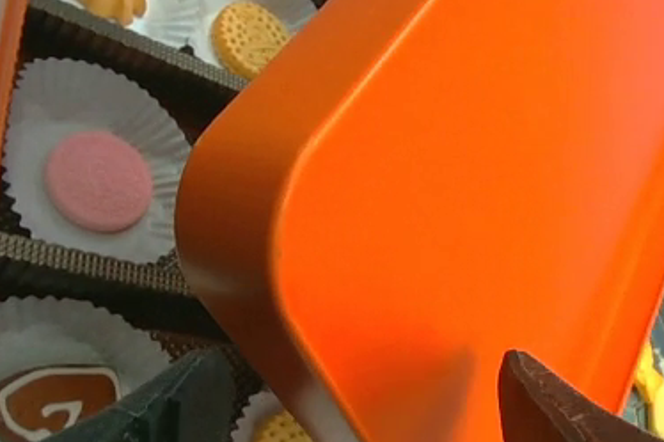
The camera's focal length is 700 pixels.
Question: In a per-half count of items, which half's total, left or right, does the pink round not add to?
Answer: right

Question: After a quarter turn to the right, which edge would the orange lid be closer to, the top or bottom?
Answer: bottom

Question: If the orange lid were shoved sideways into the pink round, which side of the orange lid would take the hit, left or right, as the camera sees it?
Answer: left

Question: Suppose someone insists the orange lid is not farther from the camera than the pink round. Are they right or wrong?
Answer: right

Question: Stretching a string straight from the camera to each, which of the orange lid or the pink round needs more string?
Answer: the pink round

